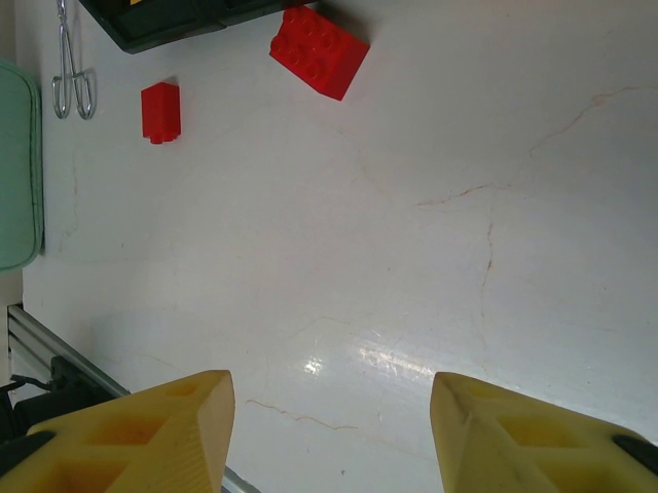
The alignment correction needed for the smaller red brick at (159,111) in the gripper's frame is 13.4 centimetres to the left and 2.6 centimetres up.
The forward offset of the smaller red brick at (159,111) from the gripper's fingertips along the gripper's axis is 25.7 centimetres.
The planar move that aligns the end effector with the larger red brick at (319,51) is 0.7 centimetres to the left and 6.9 centimetres up.
